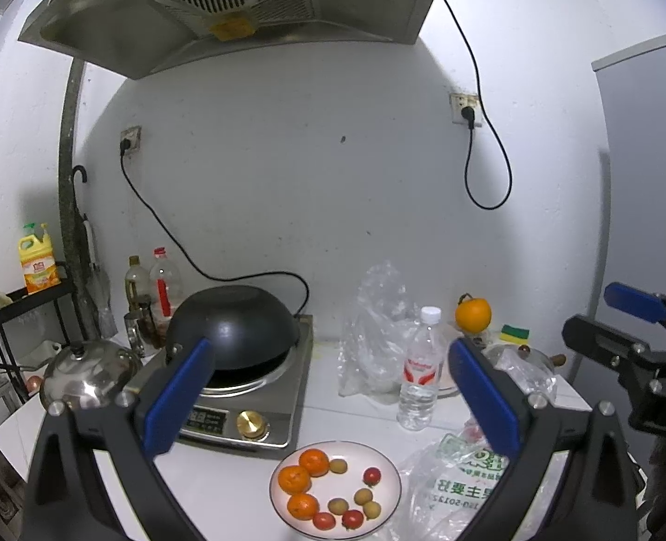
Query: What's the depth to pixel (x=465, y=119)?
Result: Relative to the camera, pixel (x=465, y=119) sits at a depth of 0.604 metres.
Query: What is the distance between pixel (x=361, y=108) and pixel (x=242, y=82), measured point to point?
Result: Pixel (x=361, y=108) and pixel (x=242, y=82) sit about 0.334 metres from each other.
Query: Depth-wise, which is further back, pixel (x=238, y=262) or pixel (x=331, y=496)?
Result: Depth comparison of pixel (x=238, y=262) and pixel (x=331, y=496): the farther is pixel (x=238, y=262).
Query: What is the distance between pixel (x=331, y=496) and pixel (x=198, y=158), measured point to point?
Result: Pixel (x=331, y=496) and pixel (x=198, y=158) sit about 0.817 metres from each other.
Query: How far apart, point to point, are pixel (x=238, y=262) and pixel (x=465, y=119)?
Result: The distance from pixel (x=238, y=262) to pixel (x=465, y=119) is 0.722 metres.
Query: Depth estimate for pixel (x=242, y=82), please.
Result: In this image, the depth of pixel (x=242, y=82) is roughly 0.620 metres.
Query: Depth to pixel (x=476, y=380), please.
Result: The range from the camera to pixel (x=476, y=380) is 0.086 metres.
